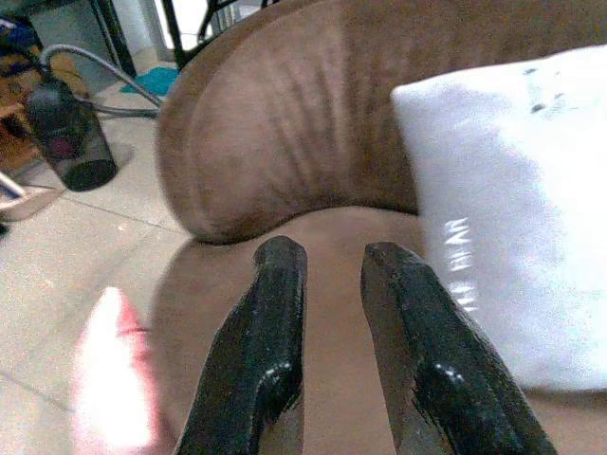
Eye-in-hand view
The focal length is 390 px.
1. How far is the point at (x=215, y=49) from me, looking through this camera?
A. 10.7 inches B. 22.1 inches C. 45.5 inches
B
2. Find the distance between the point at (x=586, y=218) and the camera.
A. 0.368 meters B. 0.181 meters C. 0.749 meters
A
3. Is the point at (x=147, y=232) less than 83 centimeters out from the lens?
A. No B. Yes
A
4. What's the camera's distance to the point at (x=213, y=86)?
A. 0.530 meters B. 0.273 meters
A
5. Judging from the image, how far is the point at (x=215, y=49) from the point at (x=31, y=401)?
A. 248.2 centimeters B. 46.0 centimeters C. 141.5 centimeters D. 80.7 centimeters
D
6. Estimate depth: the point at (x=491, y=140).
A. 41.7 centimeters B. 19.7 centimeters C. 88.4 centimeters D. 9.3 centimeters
A
